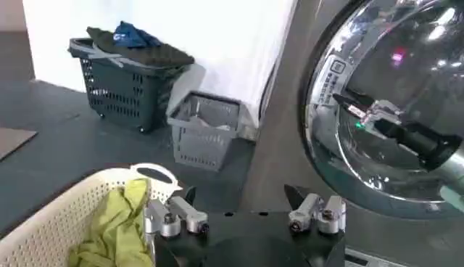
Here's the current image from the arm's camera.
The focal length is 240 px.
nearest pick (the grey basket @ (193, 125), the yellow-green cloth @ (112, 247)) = the yellow-green cloth
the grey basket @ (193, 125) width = 26.5 centimeters
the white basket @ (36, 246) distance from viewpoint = 46.3 centimeters
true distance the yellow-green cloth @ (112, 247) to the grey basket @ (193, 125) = 50.6 centimeters
